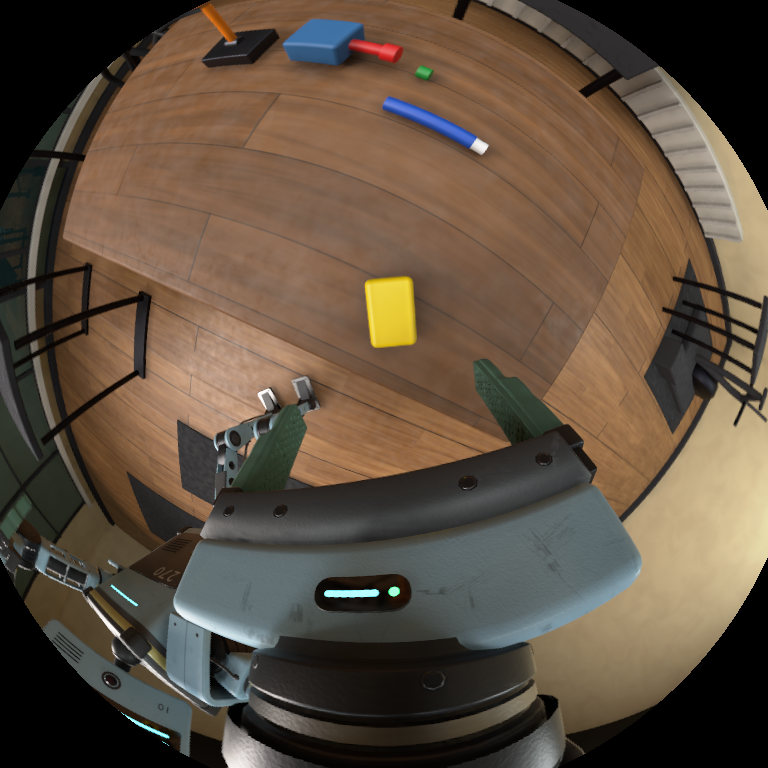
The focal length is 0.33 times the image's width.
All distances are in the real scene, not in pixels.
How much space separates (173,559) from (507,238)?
93.6 cm

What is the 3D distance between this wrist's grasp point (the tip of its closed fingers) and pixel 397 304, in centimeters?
18.3

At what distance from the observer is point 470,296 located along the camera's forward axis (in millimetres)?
344

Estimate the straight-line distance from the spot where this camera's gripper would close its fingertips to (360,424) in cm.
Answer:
124.0

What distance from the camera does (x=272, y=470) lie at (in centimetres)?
10.9

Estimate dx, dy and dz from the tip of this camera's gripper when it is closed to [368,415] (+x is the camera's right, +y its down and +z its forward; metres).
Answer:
(-0.083, 0.160, 1.192)

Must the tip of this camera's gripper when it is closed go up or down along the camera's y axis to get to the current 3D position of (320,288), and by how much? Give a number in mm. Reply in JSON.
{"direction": "up", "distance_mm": 144}

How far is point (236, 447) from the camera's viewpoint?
0.854 meters

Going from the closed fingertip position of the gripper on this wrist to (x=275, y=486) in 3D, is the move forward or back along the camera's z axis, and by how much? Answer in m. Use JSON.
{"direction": "back", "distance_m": 0.046}

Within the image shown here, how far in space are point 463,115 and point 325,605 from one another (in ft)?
1.654

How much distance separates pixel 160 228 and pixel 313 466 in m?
1.468

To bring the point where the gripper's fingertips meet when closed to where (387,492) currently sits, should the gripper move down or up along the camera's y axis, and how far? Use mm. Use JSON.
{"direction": "down", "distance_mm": 19}

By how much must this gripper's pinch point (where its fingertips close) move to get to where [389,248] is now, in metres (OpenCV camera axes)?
(0.007, -0.194, 0.163)

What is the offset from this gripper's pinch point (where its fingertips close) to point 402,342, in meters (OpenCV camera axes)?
(0.023, -0.061, 0.170)

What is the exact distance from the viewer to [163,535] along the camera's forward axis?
2.176 m

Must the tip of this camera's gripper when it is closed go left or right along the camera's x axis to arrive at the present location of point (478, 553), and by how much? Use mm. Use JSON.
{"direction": "right", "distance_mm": 17}

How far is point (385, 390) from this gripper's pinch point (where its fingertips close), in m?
1.132

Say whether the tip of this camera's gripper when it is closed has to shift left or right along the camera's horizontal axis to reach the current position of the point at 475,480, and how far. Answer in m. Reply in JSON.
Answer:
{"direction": "right", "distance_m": 0.021}

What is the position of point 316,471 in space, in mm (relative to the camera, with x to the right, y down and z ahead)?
(-431, 558, 1516)

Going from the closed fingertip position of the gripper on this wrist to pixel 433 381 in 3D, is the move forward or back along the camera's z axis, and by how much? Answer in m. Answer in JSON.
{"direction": "forward", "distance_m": 0.248}
